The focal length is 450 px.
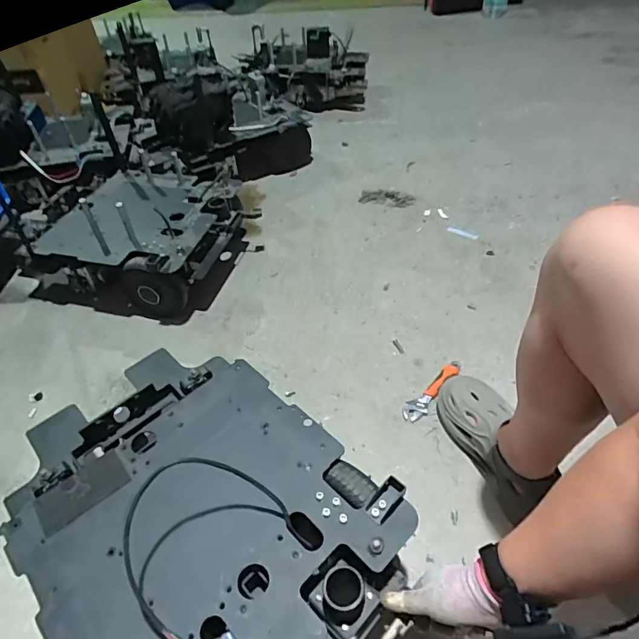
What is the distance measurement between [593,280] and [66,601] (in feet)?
2.304

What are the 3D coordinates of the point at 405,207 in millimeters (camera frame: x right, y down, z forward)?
(261, -340, 1375)

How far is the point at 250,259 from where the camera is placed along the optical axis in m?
1.252

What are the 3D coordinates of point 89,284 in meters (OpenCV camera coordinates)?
(-0.586, -0.090, 1.151)

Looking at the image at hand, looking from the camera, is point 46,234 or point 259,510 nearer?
point 259,510

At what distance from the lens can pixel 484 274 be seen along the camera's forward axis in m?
1.166

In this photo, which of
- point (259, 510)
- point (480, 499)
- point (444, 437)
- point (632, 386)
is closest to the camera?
point (632, 386)

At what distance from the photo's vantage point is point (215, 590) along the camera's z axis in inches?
21.93

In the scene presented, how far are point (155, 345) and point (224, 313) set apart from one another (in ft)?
0.597

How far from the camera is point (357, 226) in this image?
133.2cm

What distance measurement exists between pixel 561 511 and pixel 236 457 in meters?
0.434

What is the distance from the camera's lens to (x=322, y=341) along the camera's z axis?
1.043 meters

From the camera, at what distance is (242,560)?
58.1cm

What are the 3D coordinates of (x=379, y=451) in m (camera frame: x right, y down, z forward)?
(0.117, 0.255, 0.873)

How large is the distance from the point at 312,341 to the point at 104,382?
467 millimetres

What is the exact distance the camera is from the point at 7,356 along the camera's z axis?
1.042 meters

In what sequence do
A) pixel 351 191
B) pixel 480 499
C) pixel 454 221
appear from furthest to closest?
1. pixel 351 191
2. pixel 454 221
3. pixel 480 499

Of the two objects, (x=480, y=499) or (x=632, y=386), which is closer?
(x=632, y=386)

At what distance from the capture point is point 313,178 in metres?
1.524

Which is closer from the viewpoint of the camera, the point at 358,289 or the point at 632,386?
the point at 632,386

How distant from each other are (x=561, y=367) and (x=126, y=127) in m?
1.418

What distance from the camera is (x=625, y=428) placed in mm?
390

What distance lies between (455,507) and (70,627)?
1.944 feet
